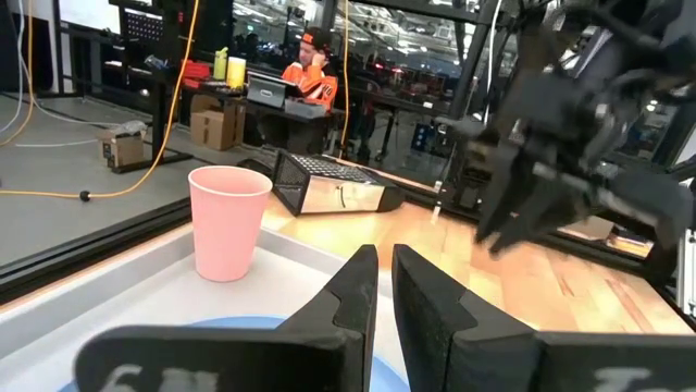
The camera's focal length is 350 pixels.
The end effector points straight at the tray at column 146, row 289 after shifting 206 mm to the left and 139 mm down.
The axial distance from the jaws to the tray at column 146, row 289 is 186 mm.
